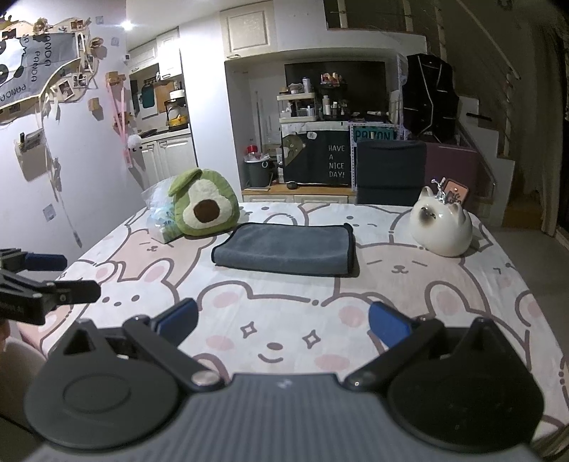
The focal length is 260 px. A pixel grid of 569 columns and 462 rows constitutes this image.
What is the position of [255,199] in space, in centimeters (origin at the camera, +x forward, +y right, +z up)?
(243.5, -26.4, 39.0)

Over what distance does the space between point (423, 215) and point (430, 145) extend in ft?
4.662

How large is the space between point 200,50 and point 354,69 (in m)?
1.386

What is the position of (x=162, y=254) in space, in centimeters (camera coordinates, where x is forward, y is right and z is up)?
(62.1, -30.8, -3.2)

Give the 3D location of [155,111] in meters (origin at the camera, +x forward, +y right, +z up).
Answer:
(2.633, -1.536, 1.562)

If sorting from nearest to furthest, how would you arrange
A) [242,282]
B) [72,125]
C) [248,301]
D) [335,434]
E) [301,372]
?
[335,434], [301,372], [248,301], [242,282], [72,125]

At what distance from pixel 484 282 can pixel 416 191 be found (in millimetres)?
974

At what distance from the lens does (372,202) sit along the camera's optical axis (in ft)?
4.432

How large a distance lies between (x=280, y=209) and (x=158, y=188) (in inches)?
14.17

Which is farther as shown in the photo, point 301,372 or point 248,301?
point 248,301

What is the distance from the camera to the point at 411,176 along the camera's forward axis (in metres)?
1.232

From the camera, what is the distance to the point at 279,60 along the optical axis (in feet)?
6.671

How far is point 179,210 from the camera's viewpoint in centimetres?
65.5

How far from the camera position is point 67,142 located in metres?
0.770

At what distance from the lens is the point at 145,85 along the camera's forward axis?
2.491m

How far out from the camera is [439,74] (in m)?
1.436

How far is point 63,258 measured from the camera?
21.7cm

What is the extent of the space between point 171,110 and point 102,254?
2325 millimetres

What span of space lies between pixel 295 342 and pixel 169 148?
255.0cm

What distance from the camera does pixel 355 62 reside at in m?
1.930

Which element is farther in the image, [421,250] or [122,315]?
[421,250]

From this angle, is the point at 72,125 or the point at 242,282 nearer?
the point at 242,282

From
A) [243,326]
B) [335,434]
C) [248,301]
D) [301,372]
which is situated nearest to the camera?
[335,434]
